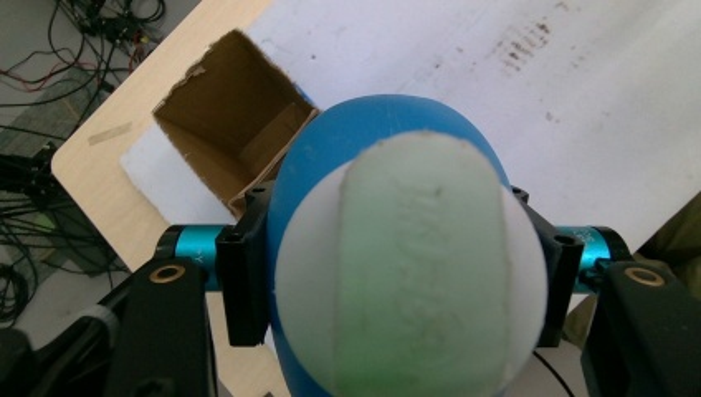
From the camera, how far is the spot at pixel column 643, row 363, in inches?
2.2 in
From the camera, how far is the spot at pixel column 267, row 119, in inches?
16.4 in
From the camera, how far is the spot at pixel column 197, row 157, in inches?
11.4 in
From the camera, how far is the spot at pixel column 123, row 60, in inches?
49.3 in
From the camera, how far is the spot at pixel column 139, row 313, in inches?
2.4 in
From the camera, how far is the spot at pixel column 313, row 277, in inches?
2.5 in
